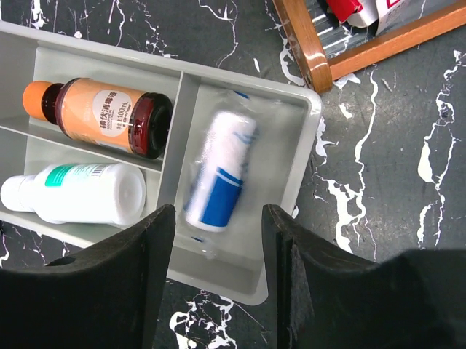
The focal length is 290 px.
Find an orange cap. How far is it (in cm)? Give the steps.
Position in the image: (33, 94)
Edge pixels: (33, 117), (38, 81)
Size in the image = √((38 - 33)² + (117 - 81)²) = 36 px
Actual size ≈ 2.5 cm
Depth = focal length · actual size / size in the image = 290 · 2.5 / 36 = 20.1 cm
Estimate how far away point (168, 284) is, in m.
0.240
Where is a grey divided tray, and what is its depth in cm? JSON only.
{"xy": [33, 54], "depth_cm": 22.6}
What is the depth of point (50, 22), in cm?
22.4
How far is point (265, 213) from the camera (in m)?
0.134
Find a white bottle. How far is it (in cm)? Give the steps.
Position in the image: (96, 193)
Edge pixels: (72, 165), (72, 222)
Size in the image = 222 - 165 = 57 px
Actual size ≈ 4.0 cm
Depth = focal length · actual size / size in the image = 290 · 4.0 / 57 = 20.4 cm
